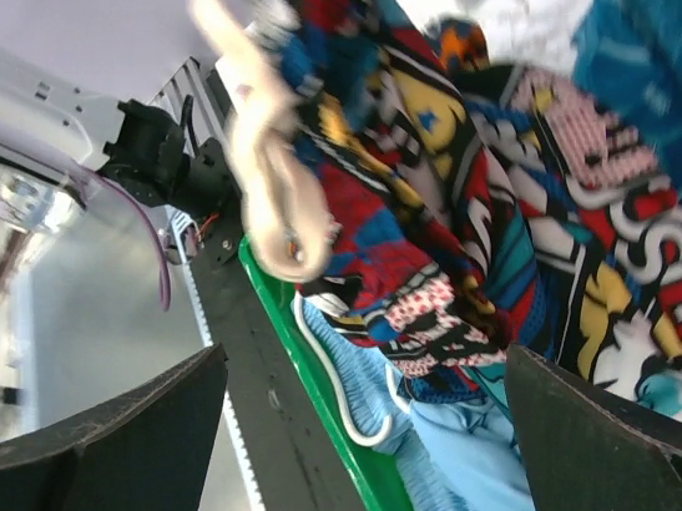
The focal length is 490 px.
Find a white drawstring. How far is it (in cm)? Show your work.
Location: (283, 208)
Endpoints: (236, 21), (302, 280)
Size in pixels = sqrt((302 - 236)^2 + (280 - 21)^2) = 267 px
Real size: about 9.5 cm
Depth = focal length * real size / size in pixels = 490 * 9.5 / 267 = 17.4 cm
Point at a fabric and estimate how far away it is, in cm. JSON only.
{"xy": [680, 61], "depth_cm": 29.5}
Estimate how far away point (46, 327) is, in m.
0.76
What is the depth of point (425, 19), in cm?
50.1
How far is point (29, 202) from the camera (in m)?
0.83
